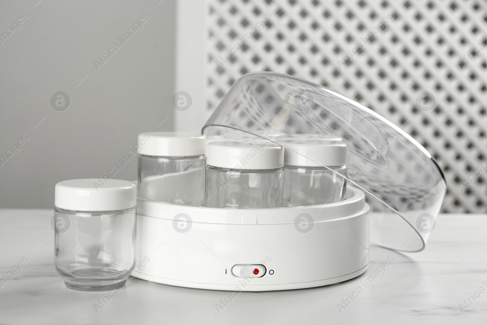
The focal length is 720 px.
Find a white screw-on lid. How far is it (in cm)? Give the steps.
Location: (95, 195)
Opposite edges: (54, 195), (136, 195)
Apparent span = 136 − 54 = 82 px
Physical span ≈ 6.9 cm
Distance = focal length × physical span ÷ apparent span = 720 × 6.9 ÷ 82 = 60.6 cm
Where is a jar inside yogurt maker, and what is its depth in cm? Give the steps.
Location: (244, 174)
Opposite edges: (206, 175), (282, 173)
Apparent span = √((282 − 206)² + (175 − 173)²) = 76 px
Physical span ≈ 6.8 cm
Distance = focal length × physical span ÷ apparent span = 720 × 6.8 ÷ 76 = 64.4 cm
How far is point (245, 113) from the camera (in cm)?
66.9
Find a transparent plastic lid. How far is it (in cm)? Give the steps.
Location: (365, 138)
Opposite edges: (236, 82), (439, 210)
Apparent span = √((439 − 236)² + (210 − 82)²) = 240 px
Physical span ≈ 21.8 cm
Distance = focal length × physical span ÷ apparent span = 720 × 21.8 ÷ 240 = 65.4 cm
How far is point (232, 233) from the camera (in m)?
0.624
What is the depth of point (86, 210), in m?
0.602
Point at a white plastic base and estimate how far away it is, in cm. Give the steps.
Location: (253, 243)
Opposite edges: (138, 247), (368, 241)
Apparent span = √((368 − 138)² + (247 − 241)²) = 230 px
Physical span ≈ 20.4 cm
Distance = focal length × physical span ÷ apparent span = 720 × 20.4 ÷ 230 = 63.9 cm
